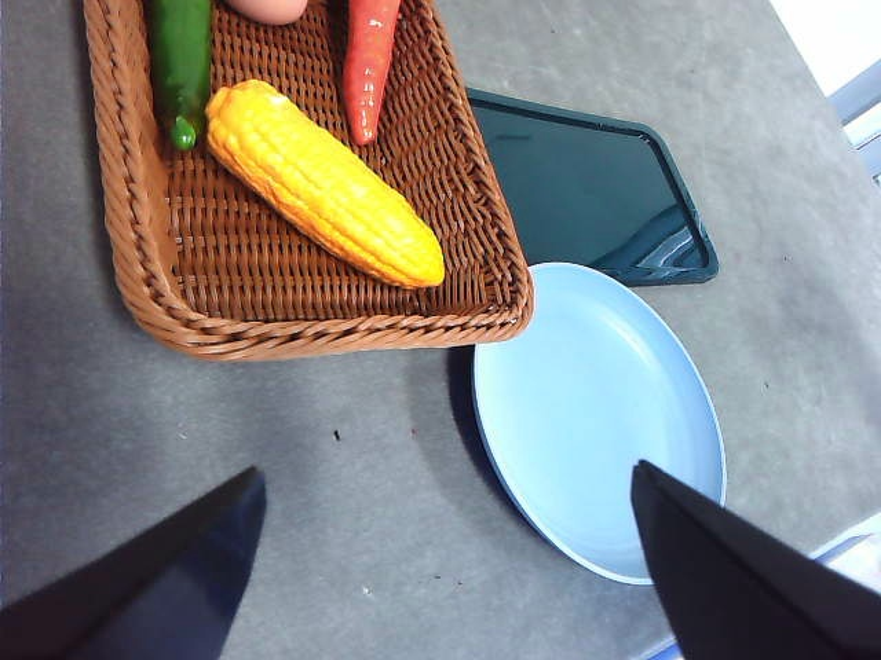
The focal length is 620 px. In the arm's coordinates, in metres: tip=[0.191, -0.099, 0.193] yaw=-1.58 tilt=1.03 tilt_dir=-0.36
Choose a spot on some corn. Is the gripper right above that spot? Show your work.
Corn: at (324, 183)
Spot straight below the gripper: (238, 619)
Error right in the image ~ -0.008 m (measured in the arm's xy plane; from this camera angle, the point appears right of the landing spot)
Error up in the image ~ 0.183 m
Image right, in the arm's axes = (cos(yaw), sin(yaw)) = (cos(-1.58), sin(-1.58)) = (-0.009, -1.000)
Image up, in the arm's axes = (-sin(yaw), cos(yaw)) = (1.000, -0.009)
Move = error right * image right + error up * image up = -0.008 * (-0.009, -1.000) + 0.183 * (1.000, -0.009) = (0.183, 0.006) m
Goal = tip + move = (0.191, -0.099) + (0.183, 0.006) = (0.374, -0.093) m
Distance to move = sqrt(0.183**2 + 0.006**2) = 0.183 m
Lined up (within 0.02 m)? 0.183 >= 0.02, so no
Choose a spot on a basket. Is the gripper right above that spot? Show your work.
Basket: at (139, 234)
Spot straight below the gripper: (238, 619)
Error right in the image ~ -0.074 m
Error up in the image ~ 0.115 m
Image right, in the arm's axes = (cos(yaw), sin(yaw)) = (cos(-1.58), sin(-1.58)) = (-0.009, -1.000)
Image up, in the arm's axes = (-sin(yaw), cos(yaw)) = (1.000, -0.009)
Move = error right * image right + error up * image up = -0.074 * (-0.009, -1.000) + 0.115 * (1.000, -0.009) = (0.116, 0.073) m
Goal = tip + move = (0.191, -0.099) + (0.116, 0.073) = (0.307, -0.026) m
Distance to move = sqrt(0.116**2 + 0.073**2) = 0.137 m
Lined up (within 0.02 m)? 0.137 >= 0.02, so no
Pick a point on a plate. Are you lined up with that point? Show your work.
Plate: at (599, 414)
Spot straight below the gripper: (238, 619)
Error right in the image ~ 0.209 m
Error up in the image ~ 0.136 m
Image right, in the arm's axes = (cos(yaw), sin(yaw)) = (cos(-1.58), sin(-1.58)) = (-0.009, -1.000)
Image up, in the arm's axes = (-sin(yaw), cos(yaw)) = (1.000, -0.009)
Move = error right * image right + error up * image up = 0.209 * (-0.009, -1.000) + 0.136 * (1.000, -0.009) = (0.134, -0.210) m
Goal = tip + move = (0.191, -0.099) + (0.134, -0.210) = (0.325, -0.309) m
Distance to move = sqrt(0.134**2 + (-0.210)**2) = 0.249 m
Lined up (within 0.02 m)? 0.249 >= 0.02, so no
